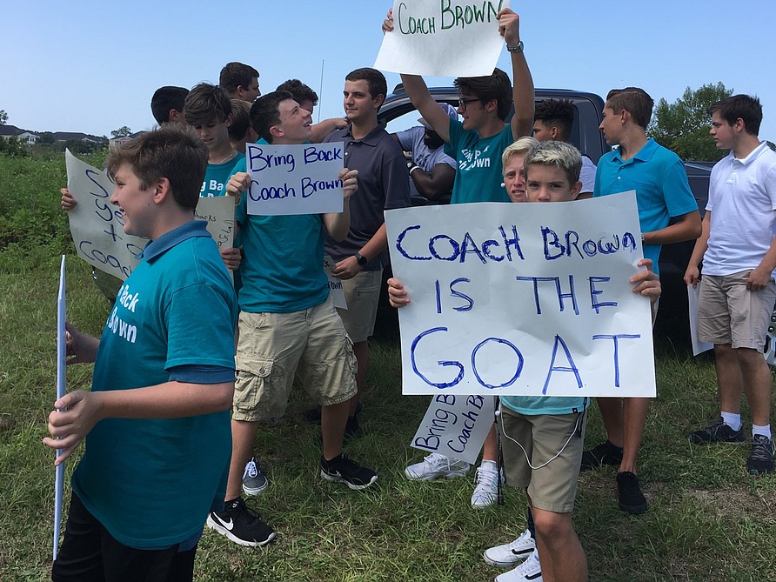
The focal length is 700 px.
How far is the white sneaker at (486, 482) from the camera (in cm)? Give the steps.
Edge pixels: (485, 460), (483, 509)
Real span across the line of sight ~ 22.1 cm
Apparent span = sqrt((485 - 483)**2 + (509 - 460)**2) = 49 px
Depth = focal length * real span / apparent span = 700 * 22.1 / 49 = 315.7 cm
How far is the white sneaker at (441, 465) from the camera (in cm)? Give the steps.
Edge pixels: (404, 470), (470, 464)
Real span across the line of sight ~ 31.8 cm
Apparent span = sqrt((470 - 404)**2 + (470 - 464)**2) = 66 px
Depth = focal length * real span / apparent span = 700 * 31.8 / 66 = 337.3 cm
